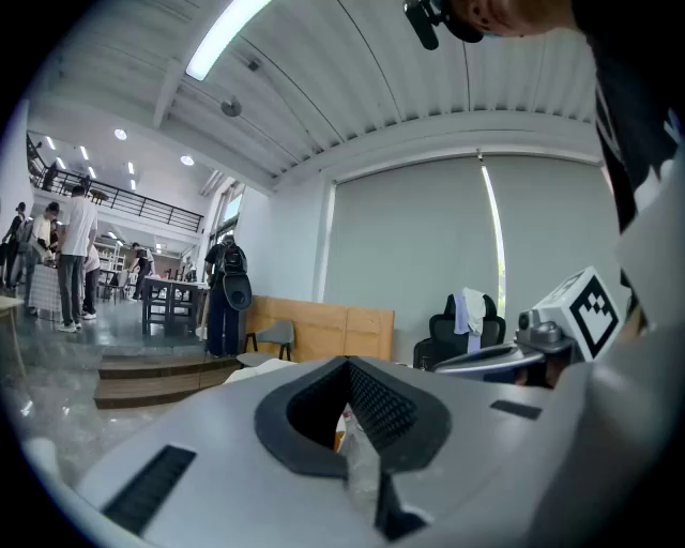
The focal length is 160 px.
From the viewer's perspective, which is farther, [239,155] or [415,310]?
[239,155]

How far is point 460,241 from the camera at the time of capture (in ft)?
4.02

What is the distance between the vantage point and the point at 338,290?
1.74 meters

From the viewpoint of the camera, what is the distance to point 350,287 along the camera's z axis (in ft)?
5.52

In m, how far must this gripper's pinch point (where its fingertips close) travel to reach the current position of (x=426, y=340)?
1.41

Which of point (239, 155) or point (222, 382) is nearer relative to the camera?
point (222, 382)

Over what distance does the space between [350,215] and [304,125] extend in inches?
48.02

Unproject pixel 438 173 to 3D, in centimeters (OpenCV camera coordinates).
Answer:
(99.2, -103.6, 139.1)

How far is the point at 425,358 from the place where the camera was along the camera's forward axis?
3.645ft

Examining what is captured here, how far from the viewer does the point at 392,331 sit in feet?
3.91

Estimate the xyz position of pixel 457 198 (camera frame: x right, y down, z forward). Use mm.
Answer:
(1088, -708, 1272)

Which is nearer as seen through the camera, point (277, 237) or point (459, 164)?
point (459, 164)

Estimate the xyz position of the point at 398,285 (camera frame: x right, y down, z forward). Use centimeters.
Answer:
(51.0, 11.7, 144.2)

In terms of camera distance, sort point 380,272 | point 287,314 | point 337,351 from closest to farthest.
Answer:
point 337,351 < point 380,272 < point 287,314

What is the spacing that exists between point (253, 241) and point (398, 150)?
2.55m

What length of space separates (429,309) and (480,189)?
1251mm

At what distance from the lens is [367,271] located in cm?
161.8

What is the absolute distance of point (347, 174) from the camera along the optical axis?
189.5 cm

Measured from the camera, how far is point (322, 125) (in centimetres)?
146.6

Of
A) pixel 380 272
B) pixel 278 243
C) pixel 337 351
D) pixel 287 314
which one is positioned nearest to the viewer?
pixel 337 351

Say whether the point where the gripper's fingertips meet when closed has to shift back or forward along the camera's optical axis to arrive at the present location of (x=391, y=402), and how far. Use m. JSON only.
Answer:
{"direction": "back", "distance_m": 0.047}

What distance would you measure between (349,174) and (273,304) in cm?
191.0

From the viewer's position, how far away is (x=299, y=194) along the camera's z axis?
2.13 metres

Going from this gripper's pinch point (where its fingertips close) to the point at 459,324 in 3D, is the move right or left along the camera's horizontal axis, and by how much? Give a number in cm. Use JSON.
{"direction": "right", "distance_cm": 73.4}

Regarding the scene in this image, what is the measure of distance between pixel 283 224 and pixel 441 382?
242.9 centimetres

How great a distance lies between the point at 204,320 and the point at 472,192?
346.1 centimetres

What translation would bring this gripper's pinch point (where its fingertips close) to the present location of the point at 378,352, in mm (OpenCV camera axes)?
(273, 592, 1095)
